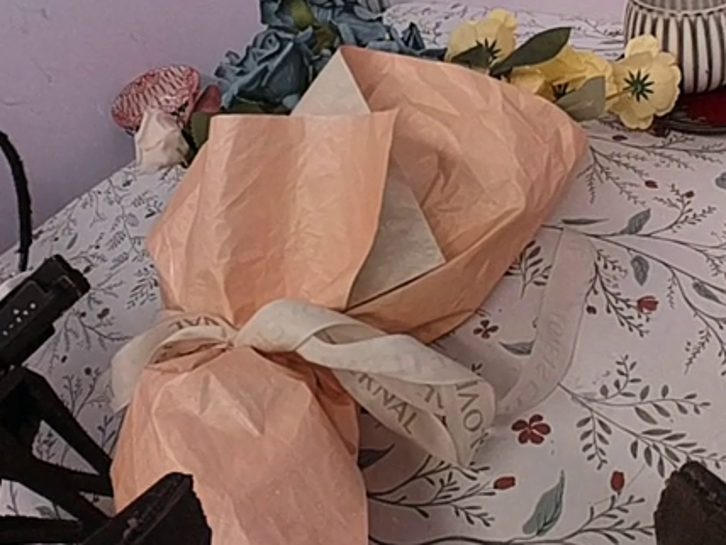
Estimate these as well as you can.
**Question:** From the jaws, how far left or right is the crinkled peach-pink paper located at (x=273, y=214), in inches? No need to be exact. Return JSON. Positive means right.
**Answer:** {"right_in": -3}

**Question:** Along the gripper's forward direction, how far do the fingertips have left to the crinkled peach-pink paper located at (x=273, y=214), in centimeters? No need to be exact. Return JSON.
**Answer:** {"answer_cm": 18}

